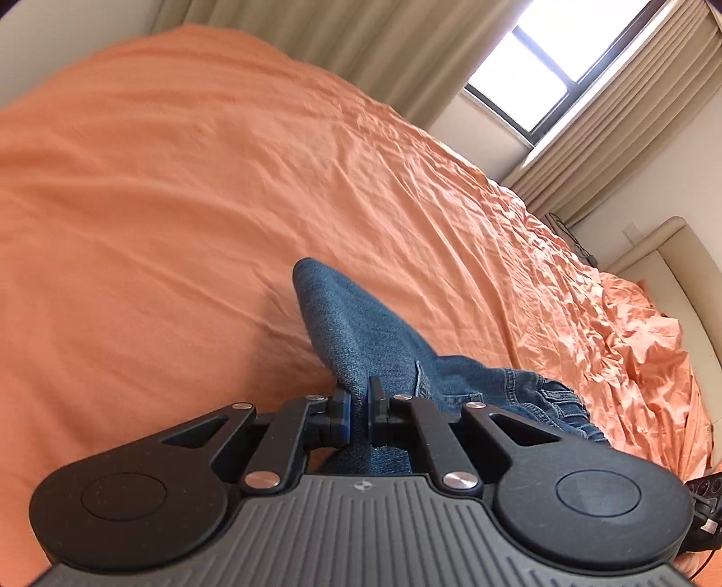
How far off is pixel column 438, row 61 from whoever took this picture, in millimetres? 1157 mm
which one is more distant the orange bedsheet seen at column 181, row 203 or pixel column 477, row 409 the orange bedsheet seen at column 181, row 203
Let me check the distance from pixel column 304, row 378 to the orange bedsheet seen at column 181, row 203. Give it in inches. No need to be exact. 8 in
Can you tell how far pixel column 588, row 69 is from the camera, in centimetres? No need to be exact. 123 cm
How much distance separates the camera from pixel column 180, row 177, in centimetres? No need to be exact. 30 cm
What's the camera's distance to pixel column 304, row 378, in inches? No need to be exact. 10 in
